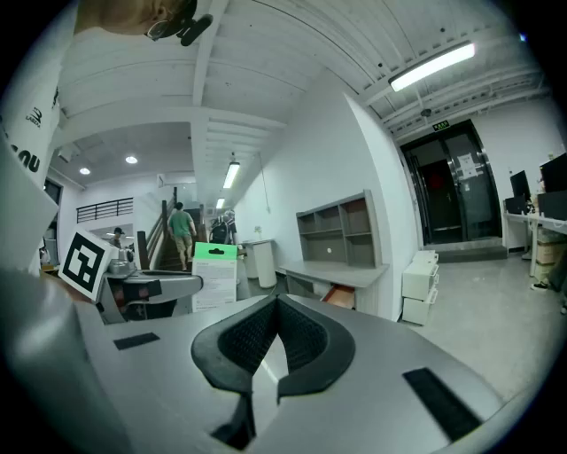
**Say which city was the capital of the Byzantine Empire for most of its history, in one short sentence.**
Constantinople was the capital of the Byzantine Empire for most of its history.

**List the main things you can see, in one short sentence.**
I can see a gripper, a white and green package, a black and white square marker, a desk with shelves, white drawers, a staircase, people, a dark door and ceiling lights.

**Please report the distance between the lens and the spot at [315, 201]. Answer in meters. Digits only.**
1.48

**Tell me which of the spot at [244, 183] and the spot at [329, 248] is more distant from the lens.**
spot at [244, 183]

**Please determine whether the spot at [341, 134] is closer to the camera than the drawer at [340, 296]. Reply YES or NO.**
NO

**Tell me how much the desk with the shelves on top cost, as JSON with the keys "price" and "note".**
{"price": null, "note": "The price of the desk can't be told from the photo."}

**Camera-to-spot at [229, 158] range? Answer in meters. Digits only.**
2.54

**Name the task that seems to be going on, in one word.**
Grasping

